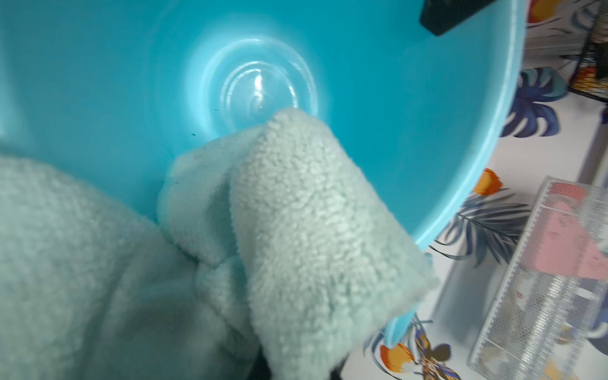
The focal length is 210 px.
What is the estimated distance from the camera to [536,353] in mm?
405

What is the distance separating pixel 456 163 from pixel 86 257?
15.4 centimetres

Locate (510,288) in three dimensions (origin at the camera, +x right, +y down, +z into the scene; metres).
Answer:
(0.418, 0.184, 0.411)

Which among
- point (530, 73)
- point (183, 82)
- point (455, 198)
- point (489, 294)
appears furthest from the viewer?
point (530, 73)

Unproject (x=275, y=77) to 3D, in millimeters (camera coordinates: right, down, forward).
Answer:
(-17, -90, 187)

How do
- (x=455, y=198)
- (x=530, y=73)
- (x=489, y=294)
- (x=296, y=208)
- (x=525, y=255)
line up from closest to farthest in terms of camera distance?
(x=296, y=208)
(x=455, y=198)
(x=525, y=255)
(x=489, y=294)
(x=530, y=73)

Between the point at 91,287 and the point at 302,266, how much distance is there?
0.202 feet

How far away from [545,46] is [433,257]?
2.039 feet

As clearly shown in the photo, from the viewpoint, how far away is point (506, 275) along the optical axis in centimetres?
41.5

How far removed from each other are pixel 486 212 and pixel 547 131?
23.9 centimetres

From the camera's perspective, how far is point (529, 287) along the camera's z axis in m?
0.41

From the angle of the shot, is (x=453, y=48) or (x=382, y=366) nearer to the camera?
(x=453, y=48)

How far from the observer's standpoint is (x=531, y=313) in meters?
0.41

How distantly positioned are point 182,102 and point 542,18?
888mm

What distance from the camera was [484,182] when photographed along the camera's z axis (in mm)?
589

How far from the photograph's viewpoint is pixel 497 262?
51.8 centimetres

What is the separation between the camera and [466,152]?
0.348 ft

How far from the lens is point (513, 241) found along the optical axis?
51.1 centimetres

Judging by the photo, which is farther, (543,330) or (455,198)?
(543,330)

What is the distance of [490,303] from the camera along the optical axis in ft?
1.66

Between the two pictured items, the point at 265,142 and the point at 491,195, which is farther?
the point at 491,195

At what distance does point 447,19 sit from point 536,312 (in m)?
0.58

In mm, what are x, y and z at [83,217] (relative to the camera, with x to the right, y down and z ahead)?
(-67, 9, 67)
